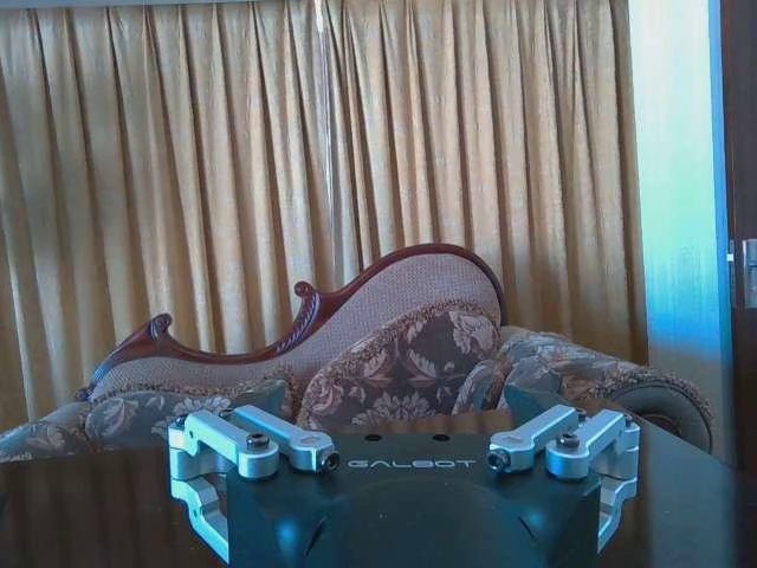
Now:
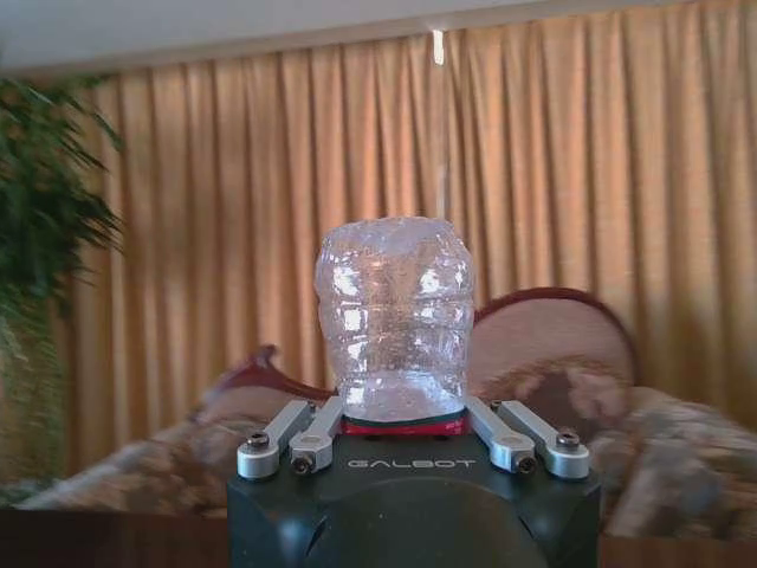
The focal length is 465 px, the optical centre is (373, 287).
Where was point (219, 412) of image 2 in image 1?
[113, 385]
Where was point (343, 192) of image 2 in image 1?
[229, 158]
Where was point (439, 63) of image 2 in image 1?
[320, 30]
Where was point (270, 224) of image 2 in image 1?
[152, 192]
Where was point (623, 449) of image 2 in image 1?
[493, 371]
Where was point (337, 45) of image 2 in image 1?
[214, 4]
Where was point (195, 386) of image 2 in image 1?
[78, 368]
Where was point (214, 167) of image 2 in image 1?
[82, 130]
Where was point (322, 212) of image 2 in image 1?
[208, 179]
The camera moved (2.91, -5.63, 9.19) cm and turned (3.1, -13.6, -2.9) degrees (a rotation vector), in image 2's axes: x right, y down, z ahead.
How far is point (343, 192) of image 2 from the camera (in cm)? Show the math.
Same point in image 1: (229, 158)
Lens distortion: small
Corrected for the turn = (229, 158) rotated by (-3.1, 13.6, 2.9) degrees = (350, 186)
Shift in x = 350 − 343 = 7 px, too small to triangulate
Estimated depth ≈ 235.3 cm
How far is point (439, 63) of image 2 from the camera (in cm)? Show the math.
Same point in image 1: (320, 30)
Lens distortion: small
Corrected for the turn = (320, 30) rotated by (-3.1, 13.6, 2.9) degrees = (443, 61)
Shift in x = 443 − 439 = 4 px, too small to triangulate
Estimated depth ≈ 229.0 cm
